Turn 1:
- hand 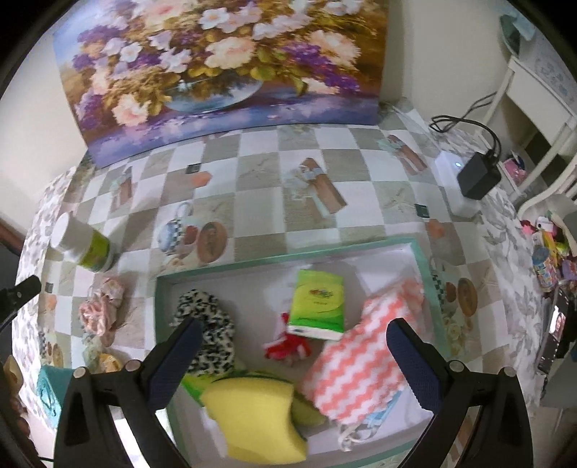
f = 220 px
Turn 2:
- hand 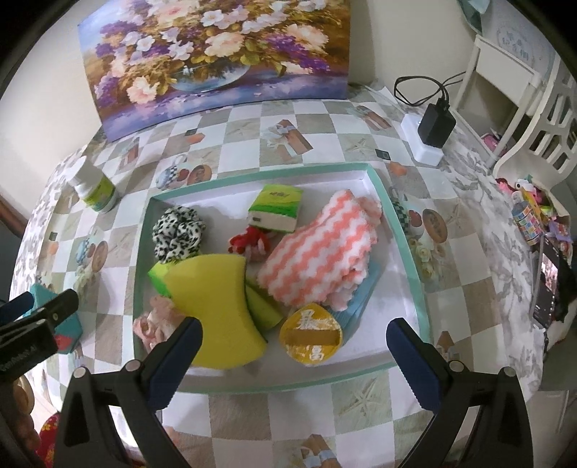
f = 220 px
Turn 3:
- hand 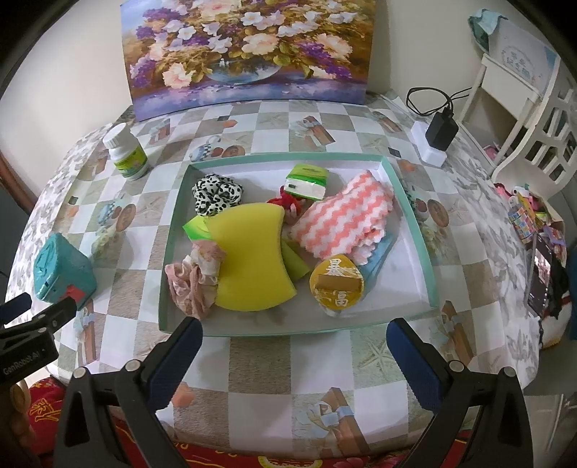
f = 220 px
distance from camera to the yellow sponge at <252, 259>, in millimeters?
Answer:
193 mm
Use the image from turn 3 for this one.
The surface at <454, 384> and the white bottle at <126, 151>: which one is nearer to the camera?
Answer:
the surface at <454, 384>
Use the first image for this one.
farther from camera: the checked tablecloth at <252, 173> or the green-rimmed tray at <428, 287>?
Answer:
the checked tablecloth
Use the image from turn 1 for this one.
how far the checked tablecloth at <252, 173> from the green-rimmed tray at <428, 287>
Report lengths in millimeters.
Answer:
264 mm
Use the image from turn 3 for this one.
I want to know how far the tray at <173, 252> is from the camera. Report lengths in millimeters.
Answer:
233 mm
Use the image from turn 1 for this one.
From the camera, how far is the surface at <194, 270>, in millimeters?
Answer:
213 mm
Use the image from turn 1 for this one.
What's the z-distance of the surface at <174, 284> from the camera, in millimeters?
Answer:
230 mm
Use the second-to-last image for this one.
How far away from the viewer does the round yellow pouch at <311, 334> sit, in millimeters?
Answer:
173 mm
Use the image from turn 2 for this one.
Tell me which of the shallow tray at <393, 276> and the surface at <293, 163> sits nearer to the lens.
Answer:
the shallow tray at <393, 276>
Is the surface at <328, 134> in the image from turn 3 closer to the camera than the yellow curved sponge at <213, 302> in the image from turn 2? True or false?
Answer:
false
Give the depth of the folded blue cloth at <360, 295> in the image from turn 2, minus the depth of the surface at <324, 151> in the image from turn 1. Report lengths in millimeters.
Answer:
-103 mm
